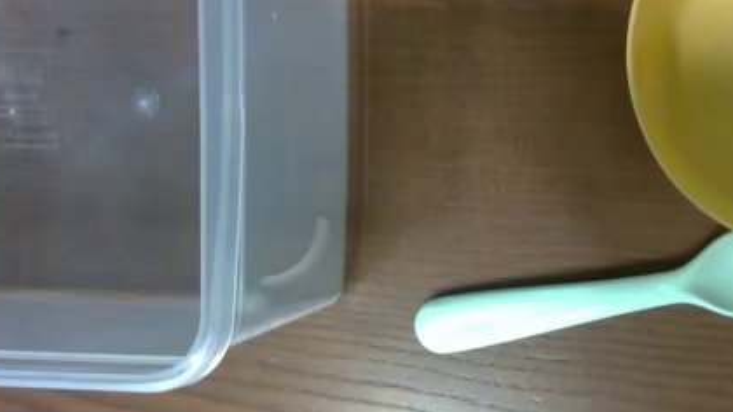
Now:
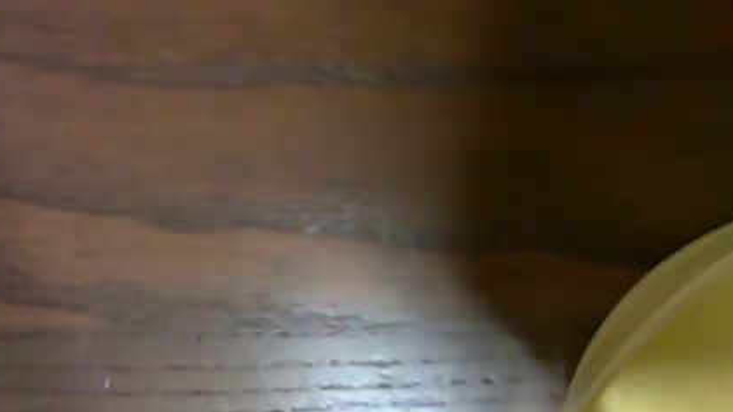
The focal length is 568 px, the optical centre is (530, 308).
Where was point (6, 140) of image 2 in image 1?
out of view
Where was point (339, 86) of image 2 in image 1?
out of view
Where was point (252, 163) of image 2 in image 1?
out of view
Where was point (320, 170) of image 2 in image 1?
out of view
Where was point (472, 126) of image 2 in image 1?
out of view
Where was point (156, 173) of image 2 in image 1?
out of view
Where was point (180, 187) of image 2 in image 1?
out of view
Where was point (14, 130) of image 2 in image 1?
out of view
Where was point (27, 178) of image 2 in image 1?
out of view
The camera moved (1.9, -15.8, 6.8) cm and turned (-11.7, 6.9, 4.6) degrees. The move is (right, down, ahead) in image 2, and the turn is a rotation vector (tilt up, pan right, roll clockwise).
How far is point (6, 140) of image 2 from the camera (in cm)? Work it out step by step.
In image 1: out of view, so can't triangulate
Depth by eye ≈ 10.2 cm
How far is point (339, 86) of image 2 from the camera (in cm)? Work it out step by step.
In image 1: out of view, so can't triangulate
Depth by eye ≈ 10.1 cm
